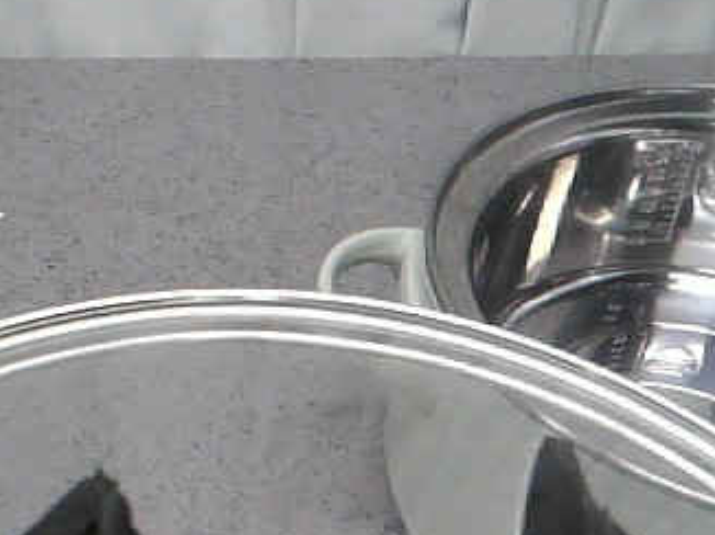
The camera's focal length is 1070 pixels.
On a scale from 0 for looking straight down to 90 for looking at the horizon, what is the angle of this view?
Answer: 51°
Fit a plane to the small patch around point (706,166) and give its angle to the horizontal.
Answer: 76°
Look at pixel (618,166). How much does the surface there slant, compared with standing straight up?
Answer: 15°
